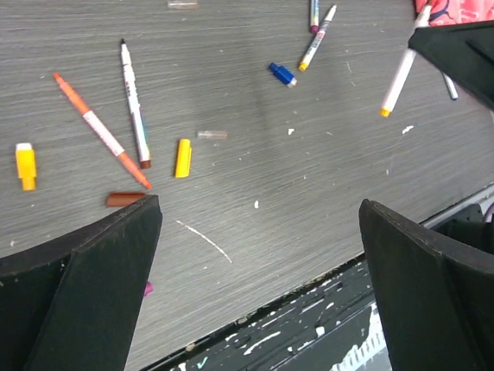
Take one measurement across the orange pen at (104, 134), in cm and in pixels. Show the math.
True size: about 13.8 cm
Edge pixels: (54, 74), (150, 189)
Size in pixels = sqrt((150 - 54)^2 + (189 - 74)^2) = 150 px
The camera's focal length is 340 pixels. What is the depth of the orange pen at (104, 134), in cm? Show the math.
Distance = focal length * true size / size in pixels = 340 * 13.8 / 150 = 31.3 cm
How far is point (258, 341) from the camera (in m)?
0.386
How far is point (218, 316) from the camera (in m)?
0.366
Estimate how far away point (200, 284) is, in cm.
36.1
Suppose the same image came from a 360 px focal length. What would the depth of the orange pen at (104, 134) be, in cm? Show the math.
Distance = focal length * true size / size in pixels = 360 * 13.8 / 150 = 33.1 cm
